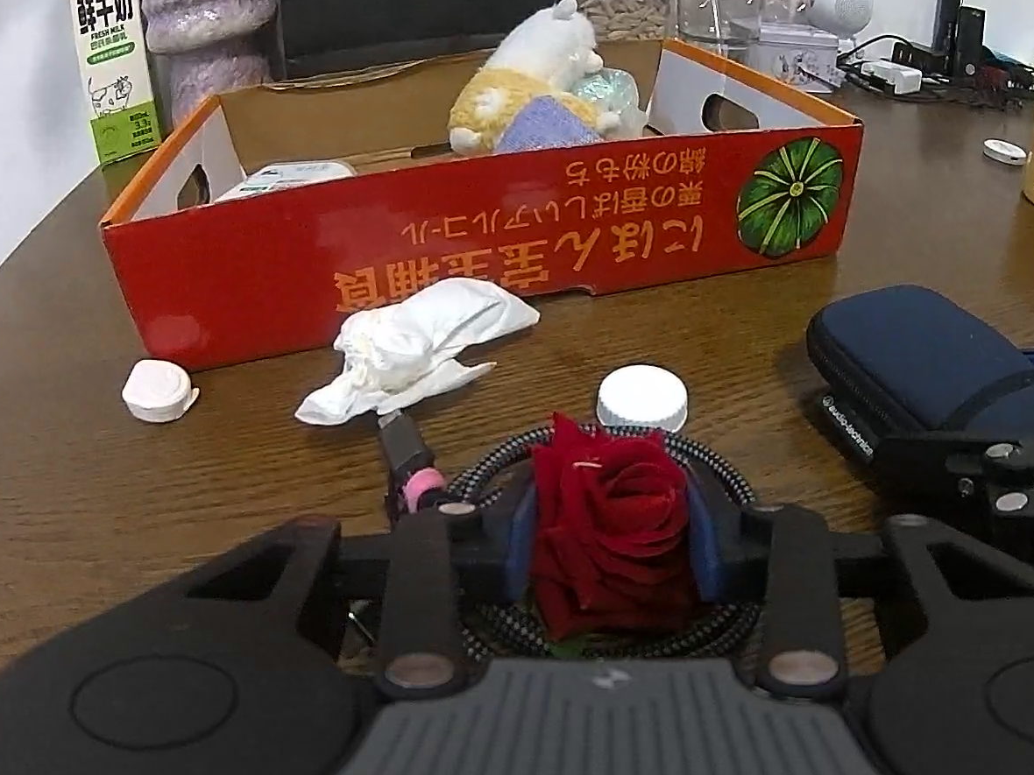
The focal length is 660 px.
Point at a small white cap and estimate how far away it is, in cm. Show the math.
Pixel: (636, 394)
Endpoints: (598, 393), (687, 400)
Apparent size = sqrt((687 - 598)**2 + (400 - 393)**2) = 89 px
Physical size ~ 2.9 cm
Distance = focal length * physical size / apparent size = 660 * 2.9 / 89 = 21.5 cm
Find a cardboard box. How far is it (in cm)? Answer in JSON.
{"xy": [242, 279], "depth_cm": 21.5}
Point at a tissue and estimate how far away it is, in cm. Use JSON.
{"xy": [398, 350], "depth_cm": 21.5}
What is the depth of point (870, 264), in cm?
31.6
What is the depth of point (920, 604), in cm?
7.0
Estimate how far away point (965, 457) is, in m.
0.152
